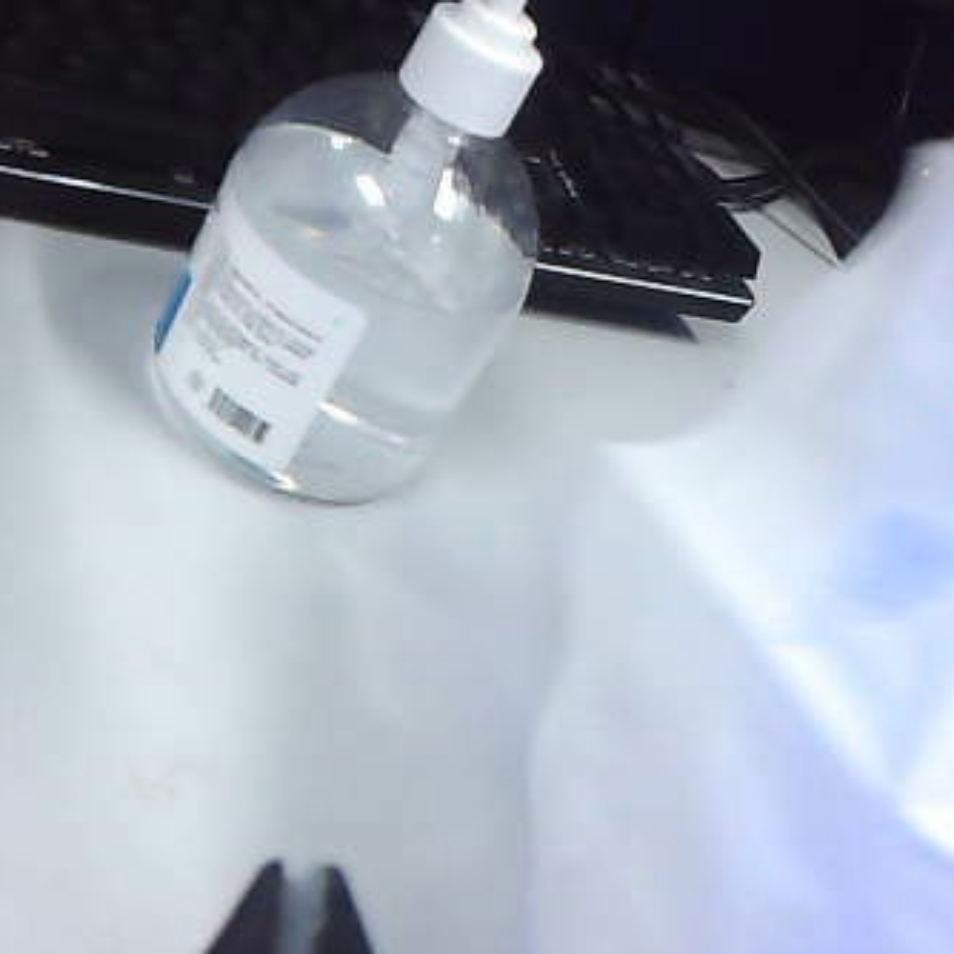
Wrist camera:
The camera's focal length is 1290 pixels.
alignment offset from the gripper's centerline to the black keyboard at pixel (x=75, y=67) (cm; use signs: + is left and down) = 10.1, 3.2
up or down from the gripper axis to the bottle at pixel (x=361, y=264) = down
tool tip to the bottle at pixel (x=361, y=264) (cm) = 22.2
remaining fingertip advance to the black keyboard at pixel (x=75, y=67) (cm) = 32.4
